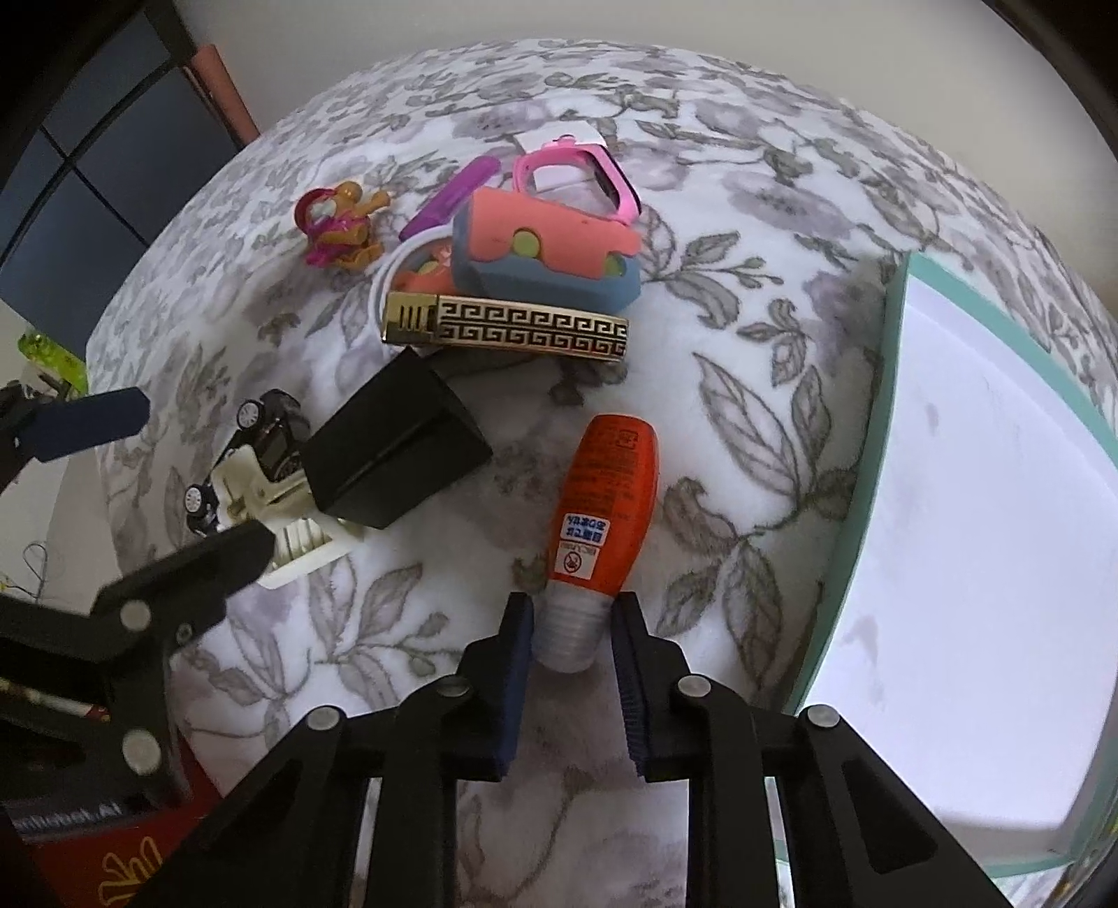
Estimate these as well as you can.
The range from the camera to the orange glue bottle at 606,500 is eleven centimetres.
The gold patterned lighter at 506,327 is at a depth of twelve centimetres.
Seen from the camera, the pink-and-blue toy at 545,255 lies at a depth of twelve centimetres.
The maximum extent of the orange glue bottle at 606,500 is roughly eight centimetres.
